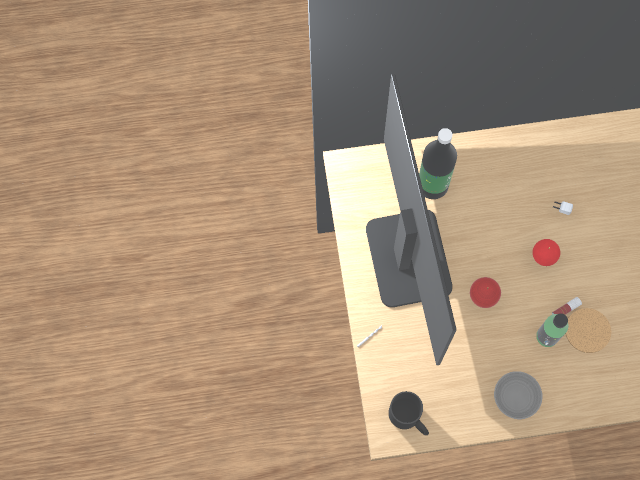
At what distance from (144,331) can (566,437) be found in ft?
4.47

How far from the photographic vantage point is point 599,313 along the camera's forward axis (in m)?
2.51

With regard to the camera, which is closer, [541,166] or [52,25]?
[541,166]

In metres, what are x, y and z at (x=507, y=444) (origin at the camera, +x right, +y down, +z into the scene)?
(0.578, 0.630, 3.355)

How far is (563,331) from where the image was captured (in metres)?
2.38

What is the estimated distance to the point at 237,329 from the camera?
136.82 inches

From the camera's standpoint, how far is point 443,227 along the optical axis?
2.59m

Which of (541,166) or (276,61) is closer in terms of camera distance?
(541,166)

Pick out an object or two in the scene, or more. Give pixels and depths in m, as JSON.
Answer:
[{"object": "bottle", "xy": [438, 165], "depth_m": 2.420}, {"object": "bowl", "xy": [518, 395], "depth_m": 2.458}]

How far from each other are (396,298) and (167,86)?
155.3 cm

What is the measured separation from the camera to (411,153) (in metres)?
2.19

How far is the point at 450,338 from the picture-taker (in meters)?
2.15

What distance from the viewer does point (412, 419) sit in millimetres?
2444

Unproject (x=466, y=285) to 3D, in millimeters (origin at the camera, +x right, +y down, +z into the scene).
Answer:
(342, 106, 2542)

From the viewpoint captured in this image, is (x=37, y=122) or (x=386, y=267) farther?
(x=37, y=122)

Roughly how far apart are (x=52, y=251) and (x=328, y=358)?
38.21 inches

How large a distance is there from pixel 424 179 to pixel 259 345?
3.735 feet

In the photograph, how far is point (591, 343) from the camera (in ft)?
8.18
